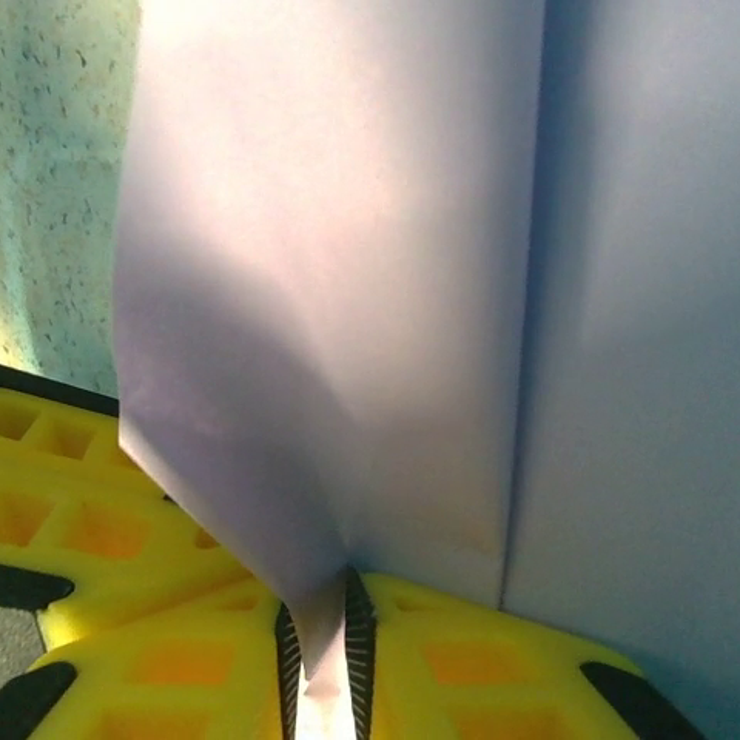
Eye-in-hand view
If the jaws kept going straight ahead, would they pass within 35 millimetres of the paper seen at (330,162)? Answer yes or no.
no

